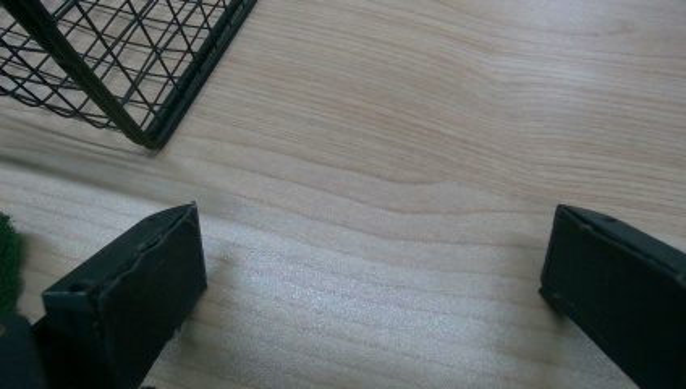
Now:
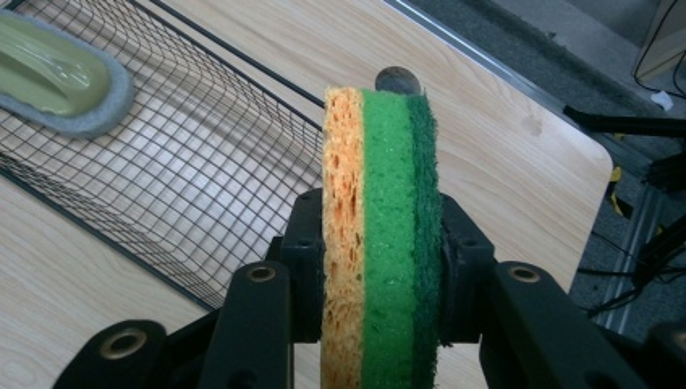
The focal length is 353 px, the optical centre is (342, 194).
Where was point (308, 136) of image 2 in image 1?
out of view
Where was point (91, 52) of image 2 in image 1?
out of view
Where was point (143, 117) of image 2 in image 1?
out of view
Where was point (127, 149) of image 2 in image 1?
out of view
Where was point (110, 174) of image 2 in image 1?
out of view
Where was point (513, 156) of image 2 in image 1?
out of view
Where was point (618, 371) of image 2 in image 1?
on the gripper
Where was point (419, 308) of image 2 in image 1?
moved
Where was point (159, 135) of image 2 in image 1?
out of view
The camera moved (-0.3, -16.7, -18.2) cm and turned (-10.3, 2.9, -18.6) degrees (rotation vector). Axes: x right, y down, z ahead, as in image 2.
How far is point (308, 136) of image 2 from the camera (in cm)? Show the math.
Match in image 1: out of view, so can't triangulate
Depth by eye ≈ 33.6 cm
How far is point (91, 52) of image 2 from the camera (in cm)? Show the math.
Match in image 1: out of view, so can't triangulate
Depth by eye ≈ 29.6 cm
